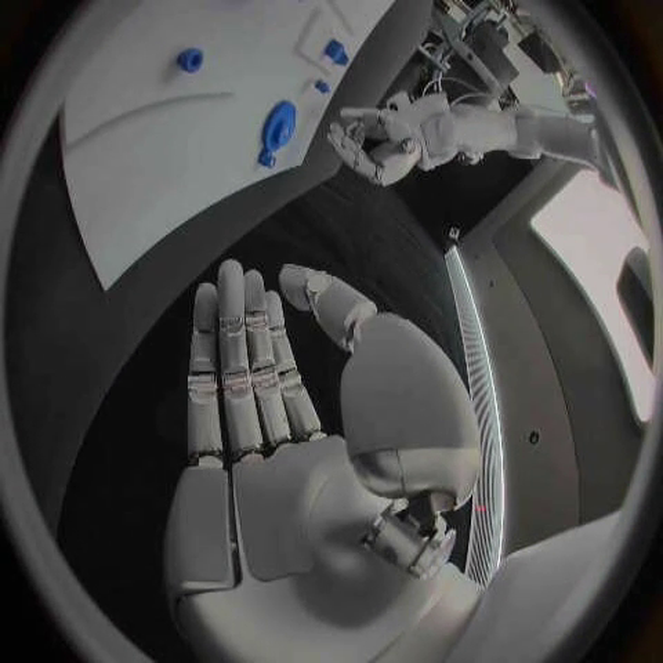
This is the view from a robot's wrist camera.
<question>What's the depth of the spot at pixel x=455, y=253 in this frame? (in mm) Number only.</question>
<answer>2931</answer>
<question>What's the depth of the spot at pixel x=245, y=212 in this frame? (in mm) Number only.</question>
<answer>287</answer>
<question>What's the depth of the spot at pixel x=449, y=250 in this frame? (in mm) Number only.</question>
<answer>3095</answer>
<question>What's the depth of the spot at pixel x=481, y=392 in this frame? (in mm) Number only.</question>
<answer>1438</answer>
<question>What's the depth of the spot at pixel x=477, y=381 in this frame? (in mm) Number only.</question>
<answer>1543</answer>
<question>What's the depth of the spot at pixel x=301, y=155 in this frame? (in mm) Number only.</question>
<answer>329</answer>
